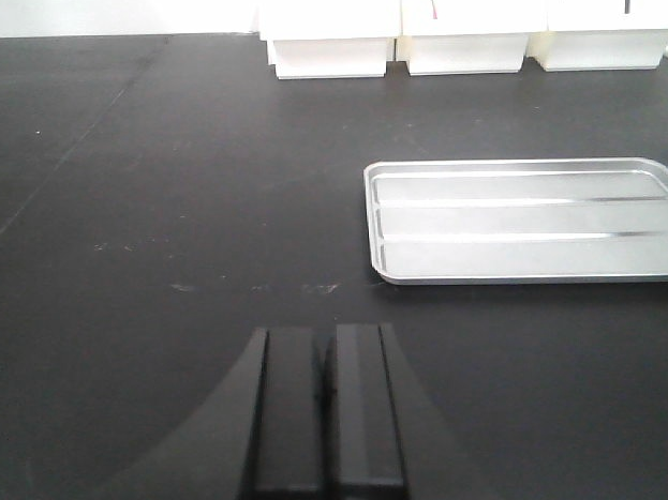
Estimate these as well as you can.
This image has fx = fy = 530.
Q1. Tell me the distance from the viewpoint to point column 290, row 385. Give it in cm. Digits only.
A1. 9.7

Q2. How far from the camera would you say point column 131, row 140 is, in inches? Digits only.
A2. 20.0

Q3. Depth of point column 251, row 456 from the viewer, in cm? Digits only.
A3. 7.6

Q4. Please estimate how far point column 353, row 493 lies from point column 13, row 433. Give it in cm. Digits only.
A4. 25.2

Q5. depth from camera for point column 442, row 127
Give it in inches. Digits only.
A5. 20.1

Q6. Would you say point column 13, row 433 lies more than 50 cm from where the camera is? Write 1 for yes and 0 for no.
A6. 0

